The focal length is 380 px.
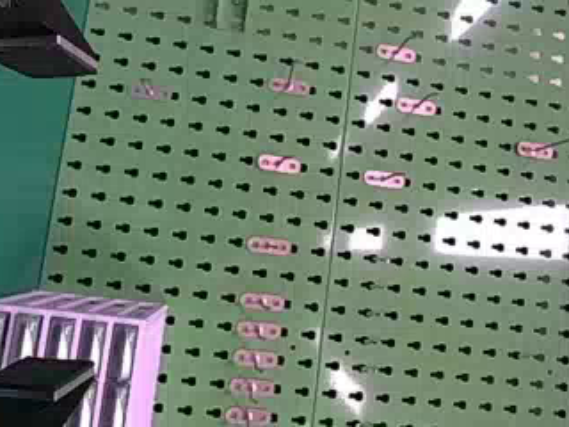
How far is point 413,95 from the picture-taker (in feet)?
2.451

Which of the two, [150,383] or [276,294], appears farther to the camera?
[276,294]

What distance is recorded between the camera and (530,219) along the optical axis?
749 millimetres

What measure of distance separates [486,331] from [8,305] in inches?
31.07

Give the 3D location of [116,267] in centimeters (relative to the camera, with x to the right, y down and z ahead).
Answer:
(-29.3, 9.5, 66.4)

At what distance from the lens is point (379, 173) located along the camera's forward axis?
28.51 inches

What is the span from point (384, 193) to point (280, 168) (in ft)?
0.665

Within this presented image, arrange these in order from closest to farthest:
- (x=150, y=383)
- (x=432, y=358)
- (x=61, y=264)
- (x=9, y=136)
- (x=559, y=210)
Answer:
(x=9, y=136) < (x=150, y=383) < (x=61, y=264) < (x=432, y=358) < (x=559, y=210)

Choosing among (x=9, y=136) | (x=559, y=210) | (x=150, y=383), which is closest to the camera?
(x=9, y=136)

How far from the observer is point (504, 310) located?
2.393 ft

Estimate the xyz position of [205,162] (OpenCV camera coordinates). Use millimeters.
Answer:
(-143, -92, 695)

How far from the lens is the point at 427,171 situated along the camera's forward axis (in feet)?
2.412

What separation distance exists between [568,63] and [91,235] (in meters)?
0.986

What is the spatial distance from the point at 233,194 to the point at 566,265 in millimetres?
658

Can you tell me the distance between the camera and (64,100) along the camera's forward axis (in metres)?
0.658

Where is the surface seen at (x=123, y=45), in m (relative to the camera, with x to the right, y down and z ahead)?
(-0.294, -0.308, 0.697)

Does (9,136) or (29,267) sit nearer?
(9,136)

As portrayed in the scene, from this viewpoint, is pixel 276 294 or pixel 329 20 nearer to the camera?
pixel 276 294

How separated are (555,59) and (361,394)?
779mm

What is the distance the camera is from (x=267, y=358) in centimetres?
67.7

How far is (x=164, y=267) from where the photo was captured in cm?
67.2

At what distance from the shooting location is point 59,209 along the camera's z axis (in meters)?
0.662

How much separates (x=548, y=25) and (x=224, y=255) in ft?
2.620
